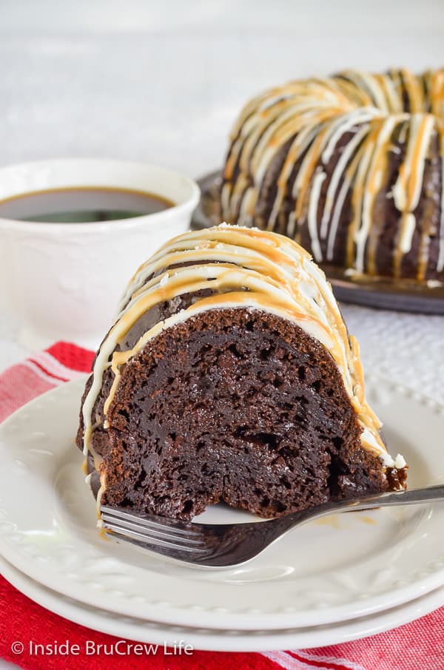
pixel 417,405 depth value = 431 mm.
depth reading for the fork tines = 378 mm.
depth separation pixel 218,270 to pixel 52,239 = 124 mm.
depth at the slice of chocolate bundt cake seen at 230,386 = 395 mm.
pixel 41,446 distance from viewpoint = 411 mm.
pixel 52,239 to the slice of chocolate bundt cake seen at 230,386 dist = 141 mm.
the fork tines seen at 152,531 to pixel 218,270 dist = 79 mm.
